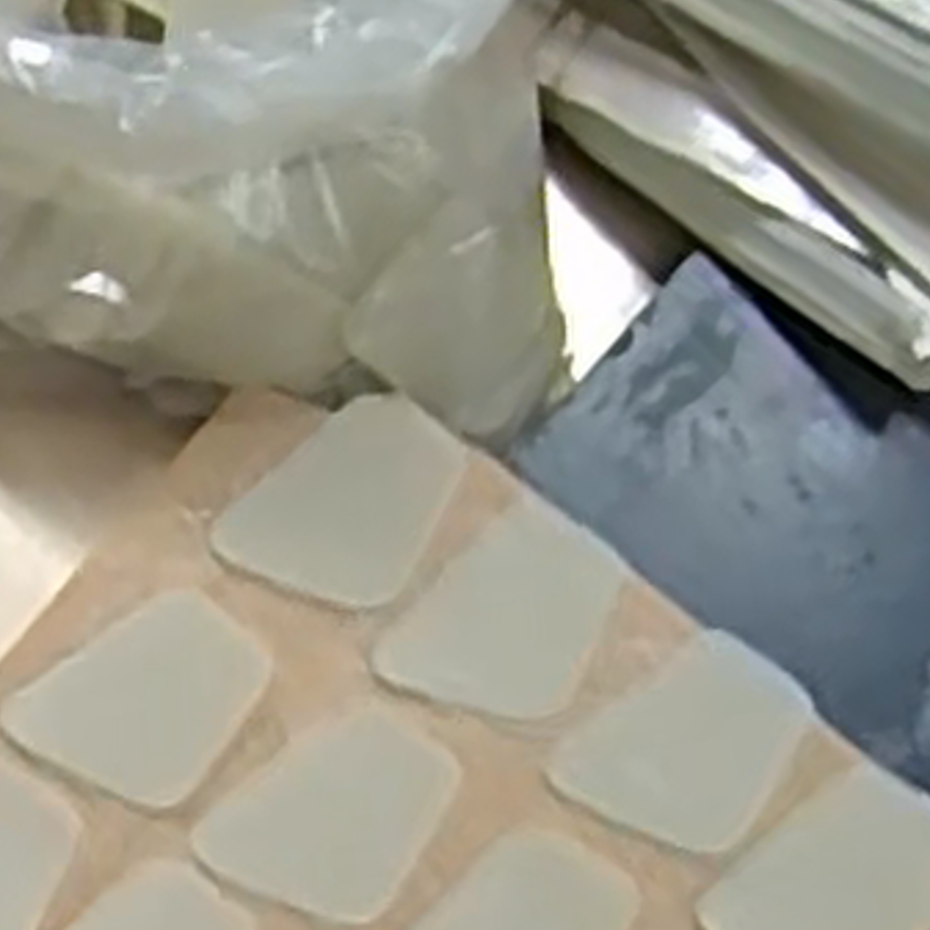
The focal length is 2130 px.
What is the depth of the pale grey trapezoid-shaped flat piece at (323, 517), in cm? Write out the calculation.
Opposite edges: (392, 397), (296, 596)
Actual span ≈ 4.6 cm
Span in the image = √((392 - 296)² + (596 - 397)²) = 221 px
Depth = focal length × actual span / span in the image = 2130 × 4.6 / 221 = 44.3 cm
